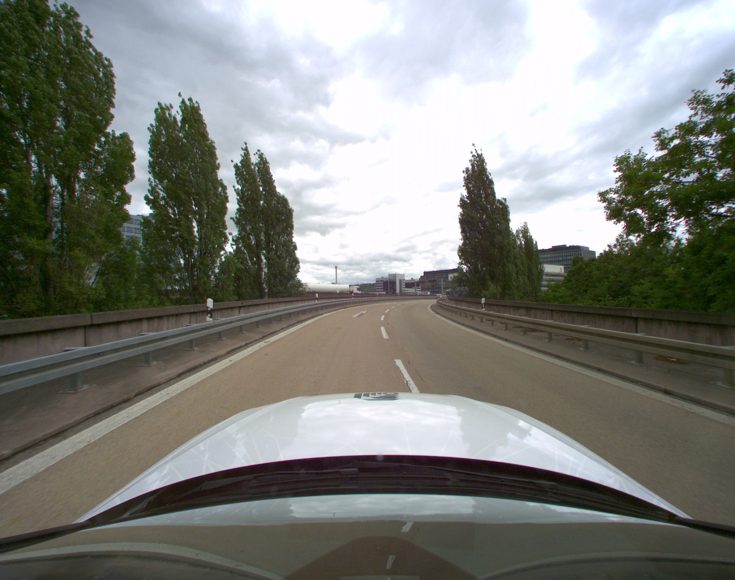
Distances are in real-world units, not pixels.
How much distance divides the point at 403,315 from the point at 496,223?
14689 millimetres

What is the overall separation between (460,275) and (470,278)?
3.74ft

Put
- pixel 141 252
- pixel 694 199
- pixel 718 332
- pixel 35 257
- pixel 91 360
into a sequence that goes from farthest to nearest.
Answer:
1. pixel 141 252
2. pixel 35 257
3. pixel 694 199
4. pixel 718 332
5. pixel 91 360

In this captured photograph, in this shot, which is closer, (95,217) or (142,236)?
(95,217)

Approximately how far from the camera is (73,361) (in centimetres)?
365

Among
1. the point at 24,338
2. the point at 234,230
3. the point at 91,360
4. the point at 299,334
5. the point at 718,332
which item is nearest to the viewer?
the point at 91,360

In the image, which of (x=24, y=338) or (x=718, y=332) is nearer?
(x=24, y=338)

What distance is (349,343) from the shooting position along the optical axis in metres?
8.14

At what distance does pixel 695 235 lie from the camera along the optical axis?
232 inches

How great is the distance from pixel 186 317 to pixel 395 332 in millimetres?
6807

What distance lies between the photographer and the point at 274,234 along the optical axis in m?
29.6

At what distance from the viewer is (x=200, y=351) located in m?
6.51

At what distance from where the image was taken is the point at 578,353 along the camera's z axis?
656 cm

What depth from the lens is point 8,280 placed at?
1450 cm

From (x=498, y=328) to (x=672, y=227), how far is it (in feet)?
18.9

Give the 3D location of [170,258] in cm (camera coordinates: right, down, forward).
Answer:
(-1588, -228, 2164)

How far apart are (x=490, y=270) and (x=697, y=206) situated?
21.8 m

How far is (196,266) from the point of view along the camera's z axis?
21739mm

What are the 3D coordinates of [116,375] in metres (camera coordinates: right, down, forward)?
(-4.32, 1.46, 4.65)

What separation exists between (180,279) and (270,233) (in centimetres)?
1066

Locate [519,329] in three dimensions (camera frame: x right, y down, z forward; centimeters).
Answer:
(570, 158, 1071)

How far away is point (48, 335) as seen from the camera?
4.46 metres

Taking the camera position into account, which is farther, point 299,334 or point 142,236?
point 142,236
